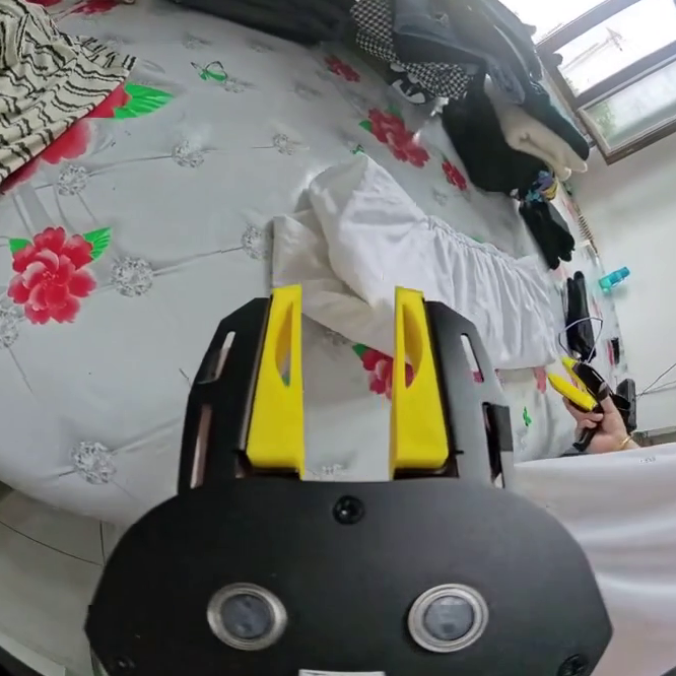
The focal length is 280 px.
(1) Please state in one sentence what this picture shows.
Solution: The picture shows a black gripper with yellow fingers in front of a white garment lying on a floral-patterned surface, with other clothes nearby.
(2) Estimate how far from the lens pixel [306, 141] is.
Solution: 29.1 cm
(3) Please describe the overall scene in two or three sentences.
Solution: A black gripper with two yellow fingers faces a white garment on a pale surface decorated with red flowers and green leaves. A pile of mostly dark clothing lies towards the upper right near a window, and a striped black and cream fabric is at the upper left. At the right, a person's hand holds another device with yellow fingers.
